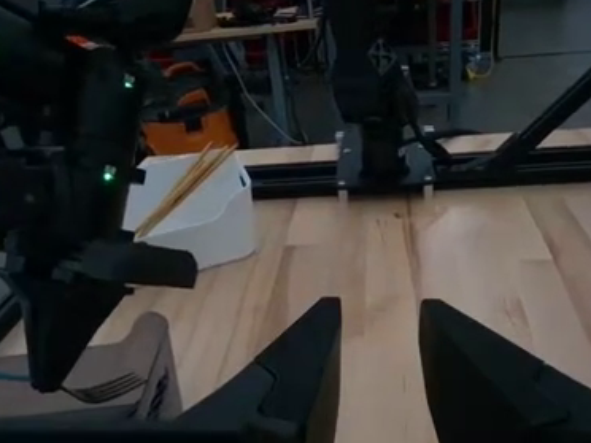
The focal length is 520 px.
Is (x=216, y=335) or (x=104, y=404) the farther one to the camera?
(x=216, y=335)

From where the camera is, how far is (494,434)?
0.218ft

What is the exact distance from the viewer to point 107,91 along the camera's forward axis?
1.027 feet

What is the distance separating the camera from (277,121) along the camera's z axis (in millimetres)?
3044

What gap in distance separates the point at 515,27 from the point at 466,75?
1652 millimetres

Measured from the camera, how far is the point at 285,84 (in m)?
2.960

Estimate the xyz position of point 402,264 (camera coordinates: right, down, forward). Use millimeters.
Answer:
(109, 43, 512)

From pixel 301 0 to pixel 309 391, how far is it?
290.1 centimetres

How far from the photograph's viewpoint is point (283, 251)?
1.861ft

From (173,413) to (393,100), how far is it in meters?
0.421

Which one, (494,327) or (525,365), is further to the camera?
(494,327)

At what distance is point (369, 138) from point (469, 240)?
0.187 meters

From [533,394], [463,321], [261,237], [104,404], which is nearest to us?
[533,394]

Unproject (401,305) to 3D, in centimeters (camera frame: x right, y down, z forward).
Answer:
(9.6, 7.6, 45.7)

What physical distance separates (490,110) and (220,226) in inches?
120.86

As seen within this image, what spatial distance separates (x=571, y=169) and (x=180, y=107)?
2.293 metres

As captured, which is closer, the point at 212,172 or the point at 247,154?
the point at 212,172

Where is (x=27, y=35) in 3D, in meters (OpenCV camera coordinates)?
(-0.142, -0.099, 0.290)

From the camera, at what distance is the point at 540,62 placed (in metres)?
4.005

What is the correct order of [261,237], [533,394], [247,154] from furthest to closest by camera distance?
[247,154]
[261,237]
[533,394]

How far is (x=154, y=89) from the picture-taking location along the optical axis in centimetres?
35.9

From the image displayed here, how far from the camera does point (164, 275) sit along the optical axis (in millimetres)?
286

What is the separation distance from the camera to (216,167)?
0.621 metres
